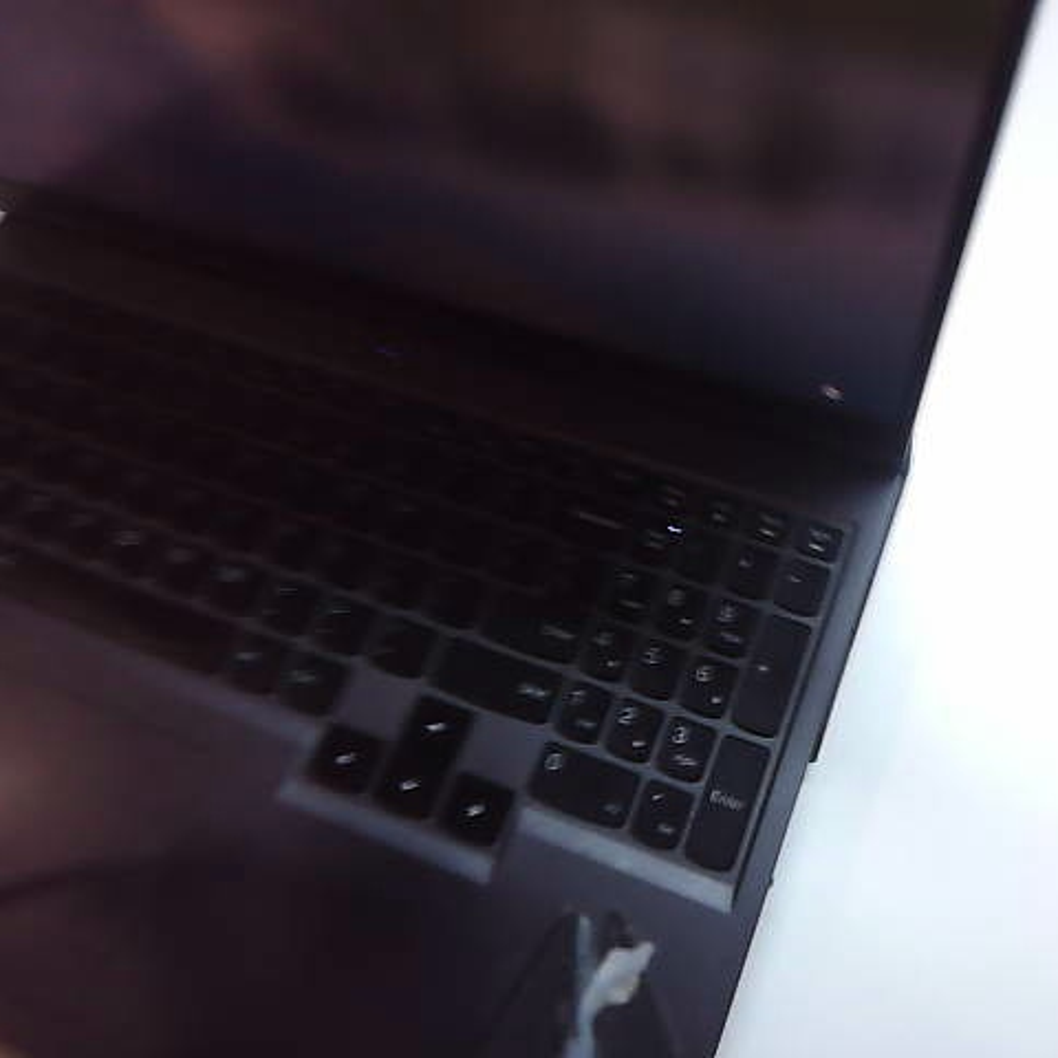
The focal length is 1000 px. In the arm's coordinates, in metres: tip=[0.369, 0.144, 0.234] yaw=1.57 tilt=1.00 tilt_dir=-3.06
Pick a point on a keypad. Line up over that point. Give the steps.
Keypad: at (682, 673)
Going straight down, the gripper lands at: (732, 975)
Error right in the picture ≈ -0.015 m
Error up in the picture ≈ 0.079 m
Picture right, in the arm's axes = (cos(yaw), sin(yaw)) = (cos(1.57), sin(1.57)) = (0.001, 1.000)
Picture up, in the arm's axes = (-sin(yaw), cos(yaw)) = (-1.000, 0.001)
Move = error right × picture right + error up × picture up = -0.015 × (0.001, 1.000) + 0.079 × (-1.000, 0.001) = (-0.079, -0.015) m
Goal = tip + move = (0.369, 0.144) + (-0.079, -0.015) = (0.290, 0.129) m
Length of the move = √((-0.079)² + (-0.015)²) = 0.080 m
Lined up before moving (within 0.02 m)? 0.080 ≥ 0.02, so no
